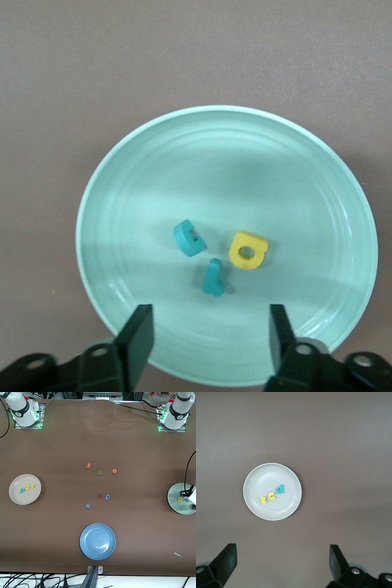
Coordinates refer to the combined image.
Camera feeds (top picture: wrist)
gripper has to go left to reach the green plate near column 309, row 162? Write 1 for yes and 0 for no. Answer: 0
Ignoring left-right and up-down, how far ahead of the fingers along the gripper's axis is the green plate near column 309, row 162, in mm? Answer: 41 mm from the fingertips.
